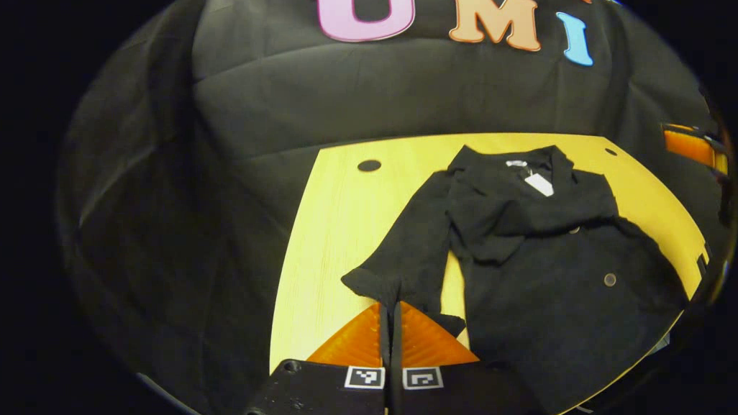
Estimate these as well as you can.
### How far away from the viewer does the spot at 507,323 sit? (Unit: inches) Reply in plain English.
I'd estimate 7.6 in.

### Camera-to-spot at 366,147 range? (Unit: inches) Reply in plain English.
22.6 in.

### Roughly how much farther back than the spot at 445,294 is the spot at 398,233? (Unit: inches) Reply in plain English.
Approximately 2.3 in.

